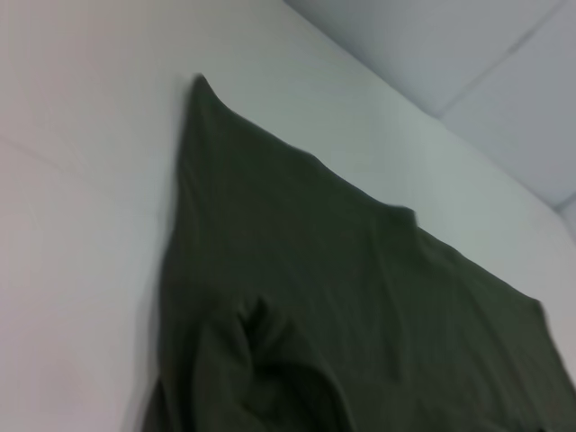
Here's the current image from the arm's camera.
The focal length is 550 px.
sensor-to-surface at x=488, y=99 distance: 905 mm.
lens-to-surface at x=522, y=101 distance: 909 mm.
farther of the surface at x=481, y=85 and the surface at x=345, y=256: The surface at x=481, y=85.
camera depth of the surface at x=557, y=31: 830 mm.
the surface at x=522, y=101 → the surface at x=267, y=348 length: 767 mm.
the surface at x=345, y=256 ↔ the surface at x=488, y=99 distance: 592 mm.
